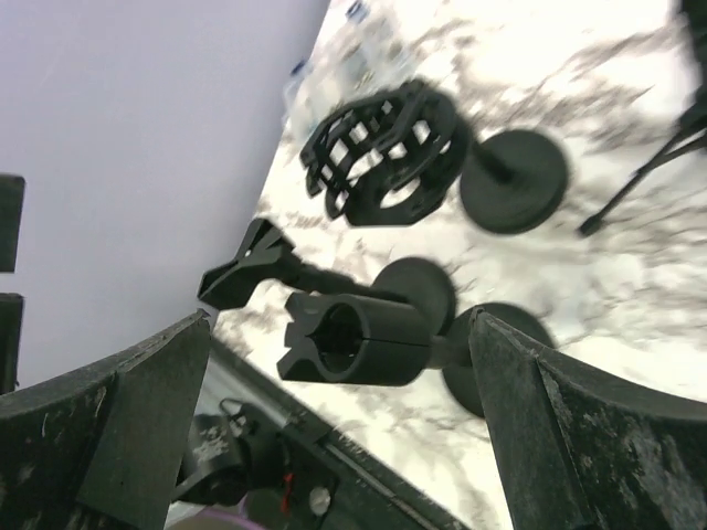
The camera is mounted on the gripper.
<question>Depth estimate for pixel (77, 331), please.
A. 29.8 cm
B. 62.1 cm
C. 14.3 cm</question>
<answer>B. 62.1 cm</answer>
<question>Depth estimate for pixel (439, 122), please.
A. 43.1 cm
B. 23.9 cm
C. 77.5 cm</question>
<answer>B. 23.9 cm</answer>
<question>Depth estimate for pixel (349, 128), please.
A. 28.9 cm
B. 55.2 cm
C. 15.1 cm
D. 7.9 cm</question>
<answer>A. 28.9 cm</answer>
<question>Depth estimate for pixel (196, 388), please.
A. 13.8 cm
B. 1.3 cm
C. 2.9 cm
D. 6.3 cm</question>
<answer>A. 13.8 cm</answer>
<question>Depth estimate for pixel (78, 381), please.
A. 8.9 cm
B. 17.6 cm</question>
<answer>A. 8.9 cm</answer>
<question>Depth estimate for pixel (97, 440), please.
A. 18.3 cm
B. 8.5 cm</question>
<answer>B. 8.5 cm</answer>
